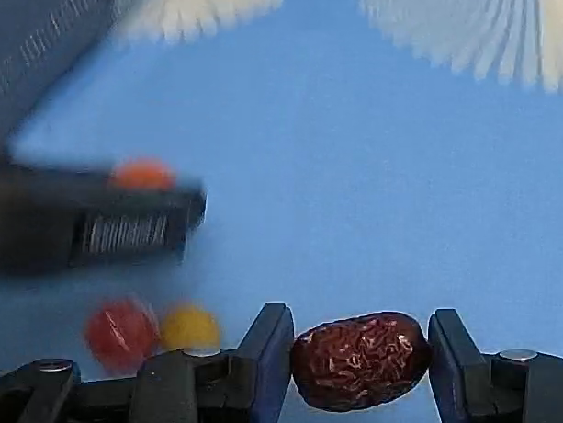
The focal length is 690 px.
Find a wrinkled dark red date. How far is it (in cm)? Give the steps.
Location: (365, 360)
Endpoints: (352, 319), (369, 406)
Apparent size = sqrt((369 - 352)^2 + (406 - 319)^2) = 89 px
Actual size ≈ 1.8 cm
Distance = focal length * actual size / apparent size = 690 * 1.8 / 89 = 14.0 cm
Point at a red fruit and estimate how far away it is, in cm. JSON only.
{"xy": [119, 332], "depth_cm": 26.3}
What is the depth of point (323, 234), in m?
0.33
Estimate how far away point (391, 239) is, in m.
0.32
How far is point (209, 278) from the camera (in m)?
0.31
